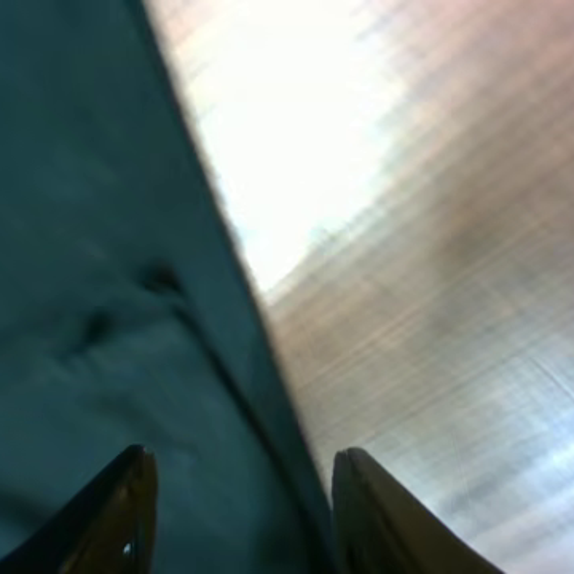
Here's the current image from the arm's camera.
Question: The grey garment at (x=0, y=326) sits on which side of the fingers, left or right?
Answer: Left

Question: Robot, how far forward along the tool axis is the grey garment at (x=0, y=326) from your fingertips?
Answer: Around 7.2 cm

